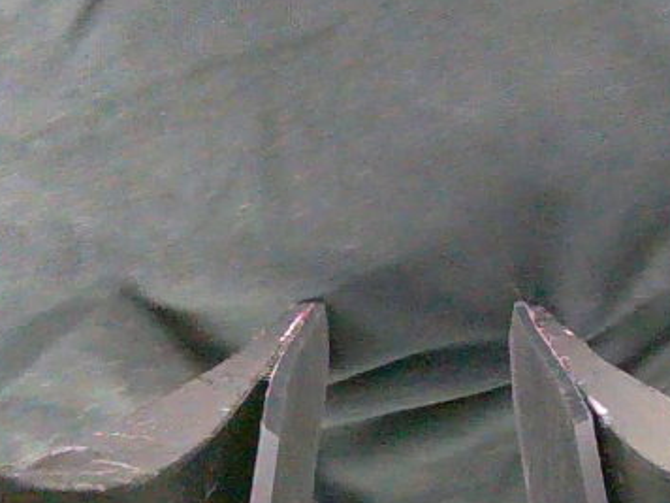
What's the z-distance of the surface at (108, 38) from the camera in inches? Leave out the unit.
=> 5
Depth difference? the surface at (38, 100) vs. the surface at (580, 419). I need it in inches. Leave out the unit.
=> 2
Estimate the camera's range to the surface at (571, 194). I need it in inches. Leave out the unit.
=> 5
Camera distance of the surface at (78, 368) in inches? Leave out the unit.
=> 7
What's the as-the-crow-flies distance from the surface at (108, 38) to the surface at (580, 419) in inches? Leave out the unit.
=> 4
How far apart are the surface at (38, 100) and the surface at (559, 296) in real space, point to point in inches? Leave out the unit.
=> 4
